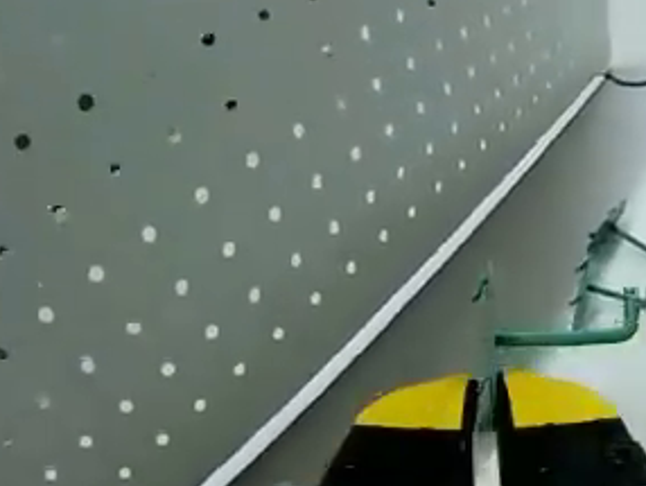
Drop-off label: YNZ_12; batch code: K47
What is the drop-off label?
YNZ_12

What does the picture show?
A yellow and black gripper is beside a grey-white board full of holes, with green metal hook-like pieces at the right.

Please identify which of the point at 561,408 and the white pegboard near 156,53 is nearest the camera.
The point at 561,408

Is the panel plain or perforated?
Perforated

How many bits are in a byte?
Eight bits

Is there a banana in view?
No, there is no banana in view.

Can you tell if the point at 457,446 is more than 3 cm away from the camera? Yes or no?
Yes

